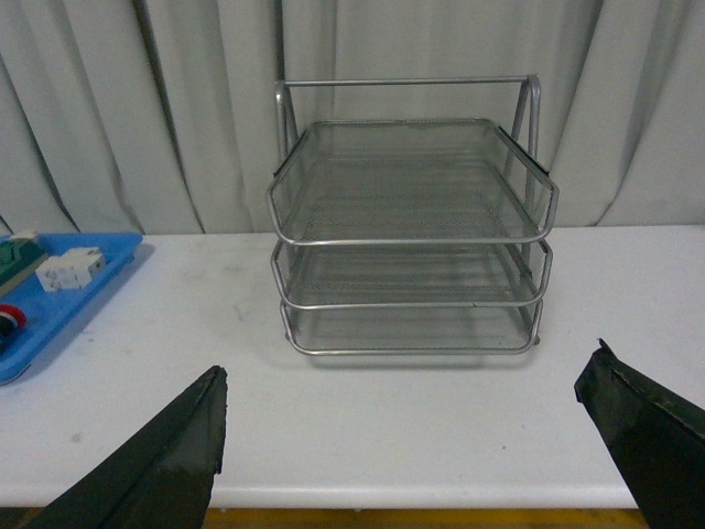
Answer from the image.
> Range to the point at 223,418?
[1] 138 mm
[2] 98 mm
2
> what depth is the point at 652,300 at
[1] 555 mm
[2] 349 mm
1
> Tell me if the point at 621,223 is beyond 400 mm from the camera.
[1] No
[2] Yes
2
> I want to know how far the point at 246,63 is from the camera.
[1] 566 mm
[2] 265 mm
[3] 124 mm
1
> Which is the closer of the two, the point at 90,126 or the point at 639,333?
[1] the point at 639,333
[2] the point at 90,126
1
> Estimate the distance between the camera and the point at 301,40.
[1] 554 mm
[2] 931 mm
1
